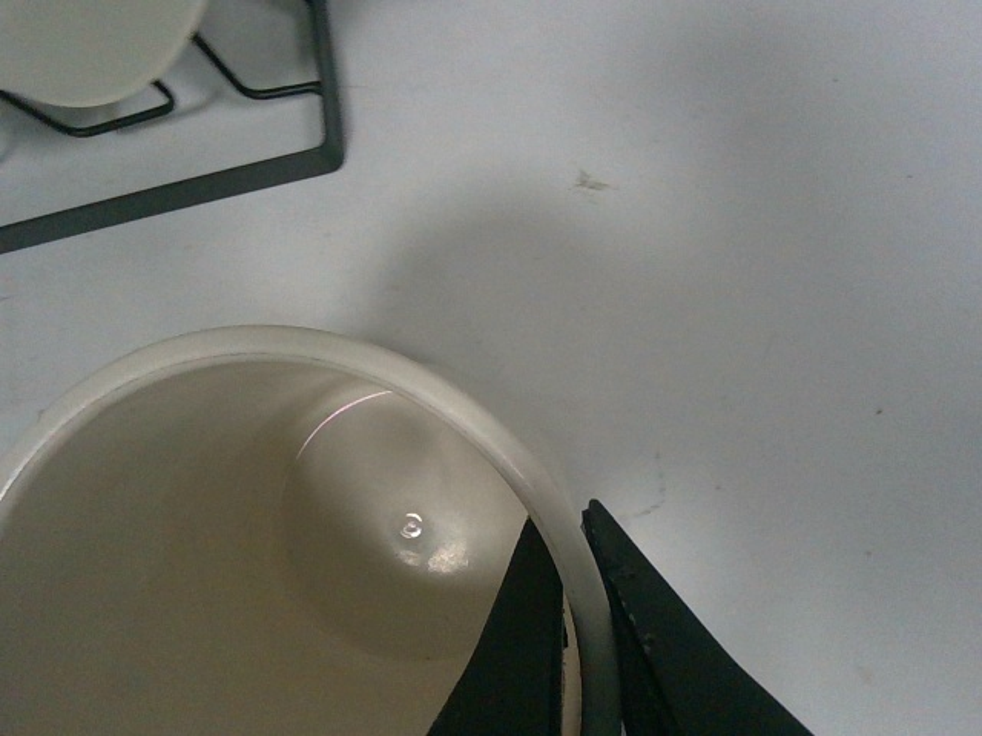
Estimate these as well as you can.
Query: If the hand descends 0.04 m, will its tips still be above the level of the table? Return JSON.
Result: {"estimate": true}
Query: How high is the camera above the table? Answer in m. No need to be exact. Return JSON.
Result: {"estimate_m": 0.18}
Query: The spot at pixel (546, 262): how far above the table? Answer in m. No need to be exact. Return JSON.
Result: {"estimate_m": 0.00}
